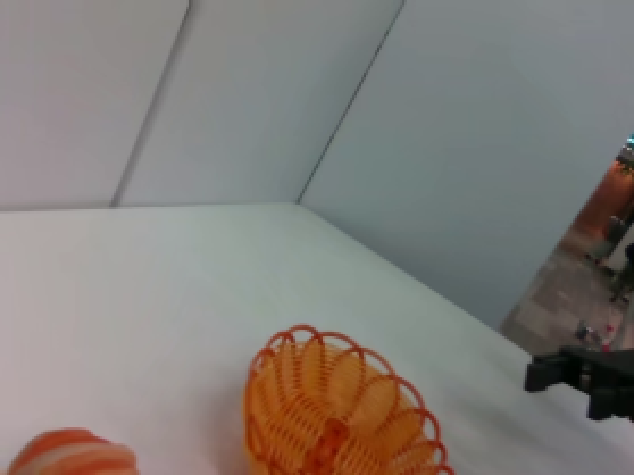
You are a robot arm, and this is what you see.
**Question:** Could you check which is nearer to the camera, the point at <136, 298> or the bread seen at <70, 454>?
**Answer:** the bread seen at <70, 454>

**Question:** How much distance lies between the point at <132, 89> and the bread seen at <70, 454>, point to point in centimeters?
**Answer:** 36.2 cm

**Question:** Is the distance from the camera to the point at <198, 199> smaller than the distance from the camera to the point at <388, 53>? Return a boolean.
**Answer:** true

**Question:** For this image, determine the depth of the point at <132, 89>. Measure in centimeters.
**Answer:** 52.8 cm

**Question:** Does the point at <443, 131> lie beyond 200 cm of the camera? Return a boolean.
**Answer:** false

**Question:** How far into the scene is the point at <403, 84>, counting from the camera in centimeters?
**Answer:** 88.2 cm

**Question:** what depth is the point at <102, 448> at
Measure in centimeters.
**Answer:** 25.6 cm

